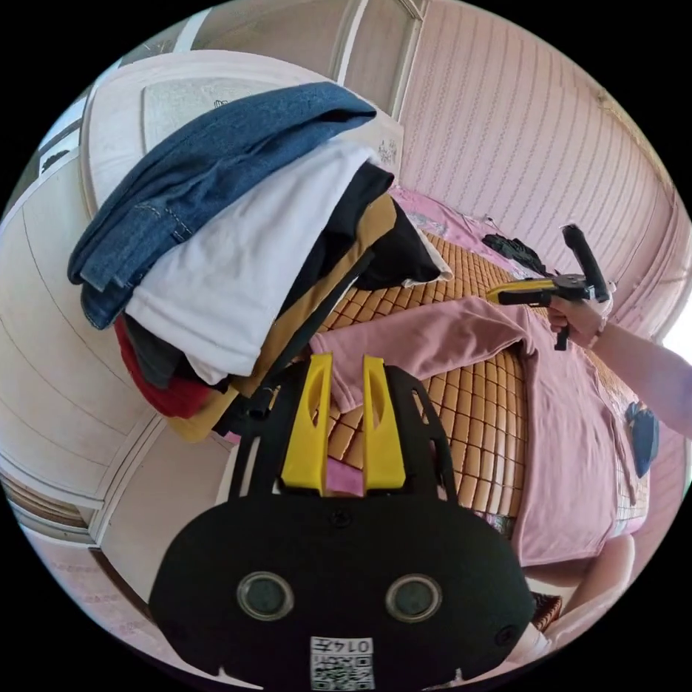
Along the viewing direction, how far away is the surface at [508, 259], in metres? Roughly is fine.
Roughly 0.93 metres

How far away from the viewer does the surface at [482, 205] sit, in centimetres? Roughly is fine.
Roughly 149 centimetres

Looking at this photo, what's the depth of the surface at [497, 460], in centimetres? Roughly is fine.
Roughly 26 centimetres

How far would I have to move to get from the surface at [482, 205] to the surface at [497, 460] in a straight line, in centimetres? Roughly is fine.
Roughly 225 centimetres

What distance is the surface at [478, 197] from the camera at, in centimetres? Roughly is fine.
Roughly 146 centimetres

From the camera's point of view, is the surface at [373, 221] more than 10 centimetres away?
Yep

